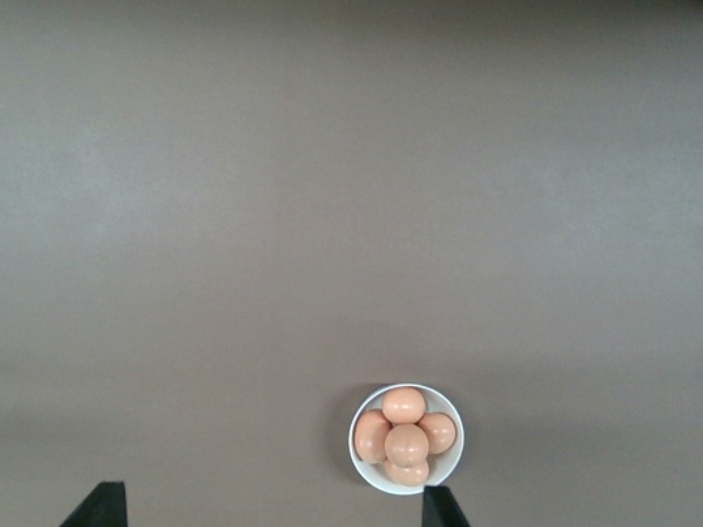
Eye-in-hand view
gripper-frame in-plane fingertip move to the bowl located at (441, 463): right 0.150 m, down 0.140 m
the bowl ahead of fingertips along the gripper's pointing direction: 0.349 m
